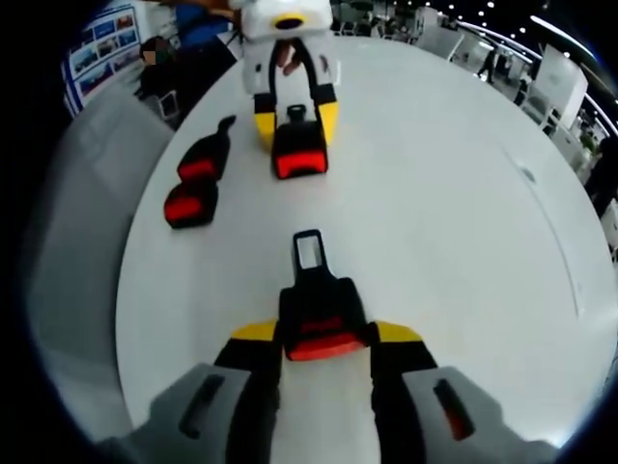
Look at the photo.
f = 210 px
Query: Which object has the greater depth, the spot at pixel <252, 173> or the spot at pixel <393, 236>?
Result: the spot at pixel <252, 173>
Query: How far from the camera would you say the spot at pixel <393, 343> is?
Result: 3.1 in
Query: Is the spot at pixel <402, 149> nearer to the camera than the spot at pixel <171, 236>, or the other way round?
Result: the spot at pixel <171, 236>
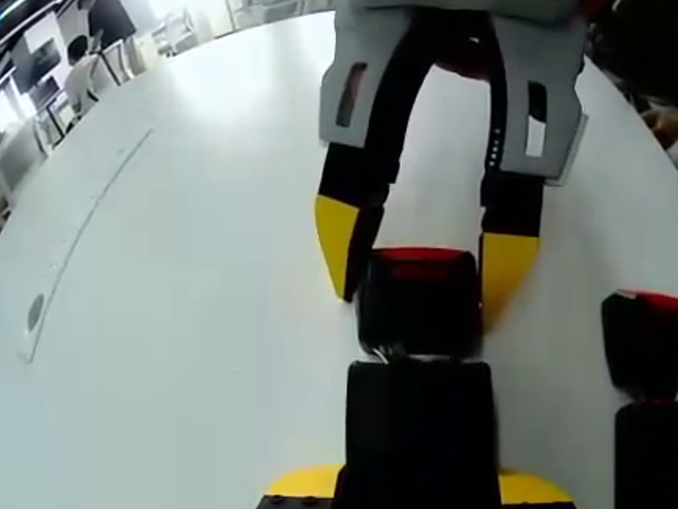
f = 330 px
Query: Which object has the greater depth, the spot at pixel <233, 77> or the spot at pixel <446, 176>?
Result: the spot at pixel <233, 77>
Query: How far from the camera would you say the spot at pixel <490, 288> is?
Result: 4.6 in
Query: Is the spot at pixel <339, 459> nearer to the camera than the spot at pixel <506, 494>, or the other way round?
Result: the spot at pixel <506, 494>
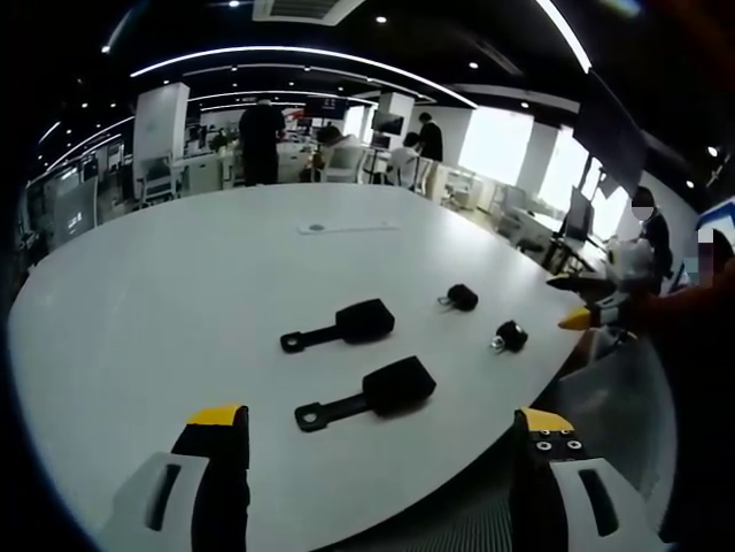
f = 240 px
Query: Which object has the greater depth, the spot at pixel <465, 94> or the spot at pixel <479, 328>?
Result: the spot at pixel <465, 94>
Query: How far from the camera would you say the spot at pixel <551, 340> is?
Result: 16.5 in
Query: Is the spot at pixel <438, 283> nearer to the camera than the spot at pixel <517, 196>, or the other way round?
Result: the spot at pixel <438, 283>
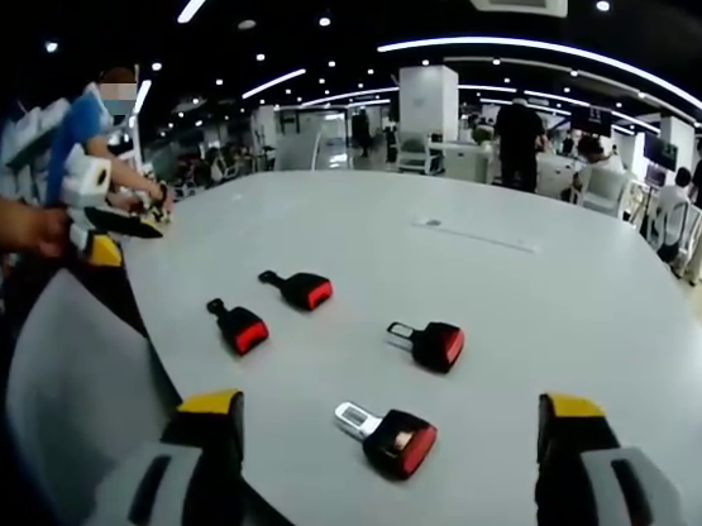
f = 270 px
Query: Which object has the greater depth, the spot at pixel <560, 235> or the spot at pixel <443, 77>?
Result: the spot at pixel <443, 77>
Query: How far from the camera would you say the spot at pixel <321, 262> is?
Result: 19.4 in
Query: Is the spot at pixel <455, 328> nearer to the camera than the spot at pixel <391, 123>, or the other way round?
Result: the spot at pixel <455, 328>
